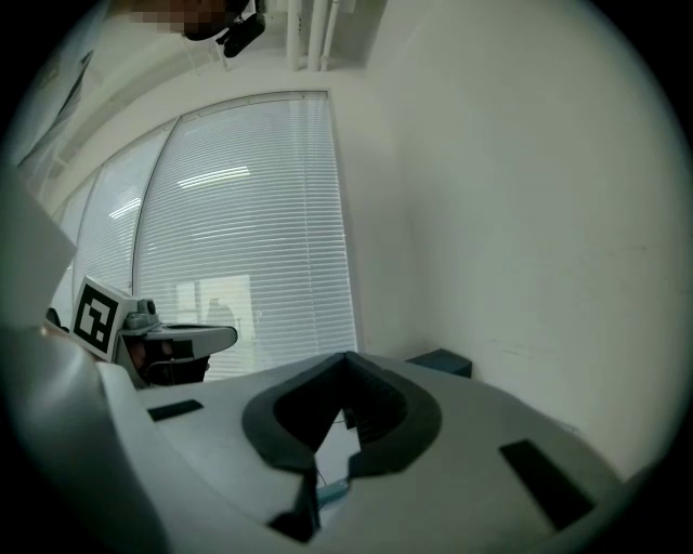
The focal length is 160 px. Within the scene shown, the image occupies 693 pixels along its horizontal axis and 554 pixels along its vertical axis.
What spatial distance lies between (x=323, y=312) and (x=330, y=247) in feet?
0.817

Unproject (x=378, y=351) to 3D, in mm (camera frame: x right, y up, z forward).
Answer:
(117, -284, 573)

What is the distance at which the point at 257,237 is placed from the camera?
58.8cm

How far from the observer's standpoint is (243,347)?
53.7 cm

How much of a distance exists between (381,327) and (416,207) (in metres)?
0.488

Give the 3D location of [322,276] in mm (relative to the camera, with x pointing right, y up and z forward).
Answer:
(-94, -5, 609)

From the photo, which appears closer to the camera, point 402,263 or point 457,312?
point 457,312

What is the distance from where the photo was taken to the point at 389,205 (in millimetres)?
642

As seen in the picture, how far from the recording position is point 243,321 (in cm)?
54.9

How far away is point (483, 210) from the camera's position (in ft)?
1.055

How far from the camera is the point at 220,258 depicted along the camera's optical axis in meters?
0.556

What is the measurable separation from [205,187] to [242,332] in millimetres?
677

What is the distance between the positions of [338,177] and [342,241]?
287 mm

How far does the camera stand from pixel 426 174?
505mm

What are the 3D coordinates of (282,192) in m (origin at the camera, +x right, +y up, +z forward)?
(-0.273, 0.350, 0.618)

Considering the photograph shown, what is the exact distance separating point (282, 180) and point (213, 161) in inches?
16.07

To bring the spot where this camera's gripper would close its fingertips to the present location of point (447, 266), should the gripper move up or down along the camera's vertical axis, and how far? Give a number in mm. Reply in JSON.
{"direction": "up", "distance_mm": 80}

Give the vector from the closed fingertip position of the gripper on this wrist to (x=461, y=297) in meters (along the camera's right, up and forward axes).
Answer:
(0.348, -0.012, 0.320)

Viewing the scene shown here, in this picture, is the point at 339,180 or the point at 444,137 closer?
the point at 444,137

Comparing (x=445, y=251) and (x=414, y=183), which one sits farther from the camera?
(x=414, y=183)

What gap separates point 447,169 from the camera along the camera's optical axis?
1.324ft

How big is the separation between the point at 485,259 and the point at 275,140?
98.7 cm

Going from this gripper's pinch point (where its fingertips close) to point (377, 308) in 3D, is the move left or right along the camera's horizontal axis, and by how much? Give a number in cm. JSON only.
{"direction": "right", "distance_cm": 11.9}

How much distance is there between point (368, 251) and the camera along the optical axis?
611 mm

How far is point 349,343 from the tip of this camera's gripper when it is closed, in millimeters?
531
